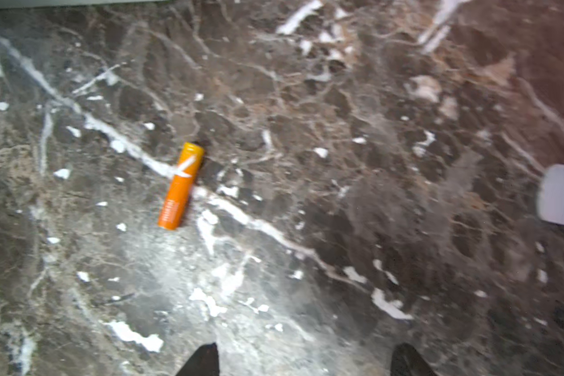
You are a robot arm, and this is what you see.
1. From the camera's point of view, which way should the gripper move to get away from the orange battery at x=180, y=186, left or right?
right
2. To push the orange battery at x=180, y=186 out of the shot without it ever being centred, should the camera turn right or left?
right
